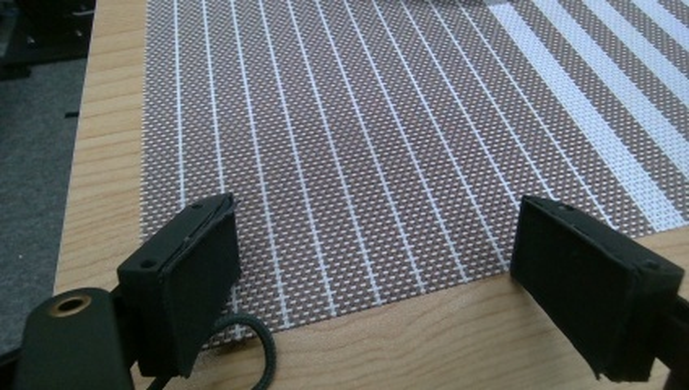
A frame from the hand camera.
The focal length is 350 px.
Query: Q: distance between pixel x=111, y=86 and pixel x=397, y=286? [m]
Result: They're about 0.133 m apart.
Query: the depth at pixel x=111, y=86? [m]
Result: Its depth is about 0.138 m.
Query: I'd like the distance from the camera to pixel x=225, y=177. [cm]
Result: I'd estimate 11.8 cm.
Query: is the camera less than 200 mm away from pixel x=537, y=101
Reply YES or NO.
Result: YES
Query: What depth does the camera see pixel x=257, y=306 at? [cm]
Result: It's roughly 9.7 cm from the lens.
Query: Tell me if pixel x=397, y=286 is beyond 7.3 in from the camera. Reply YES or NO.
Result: NO
